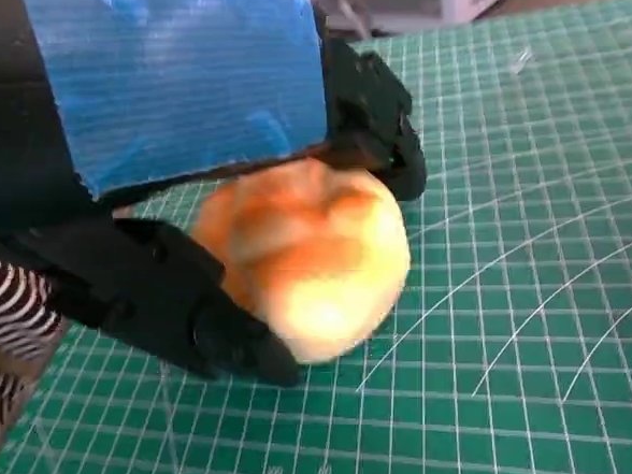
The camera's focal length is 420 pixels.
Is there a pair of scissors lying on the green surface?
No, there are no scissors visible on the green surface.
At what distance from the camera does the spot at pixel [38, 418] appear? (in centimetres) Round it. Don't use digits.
Sixteen centimetres
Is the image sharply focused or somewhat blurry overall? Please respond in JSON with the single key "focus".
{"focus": "somewhat blurry"}
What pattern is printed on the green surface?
The green surface is printed with a grid of pale lines, along with some curved lines.
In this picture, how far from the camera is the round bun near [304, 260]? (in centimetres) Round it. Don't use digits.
Twelve centimetres
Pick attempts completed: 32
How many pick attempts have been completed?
32 pick attempts
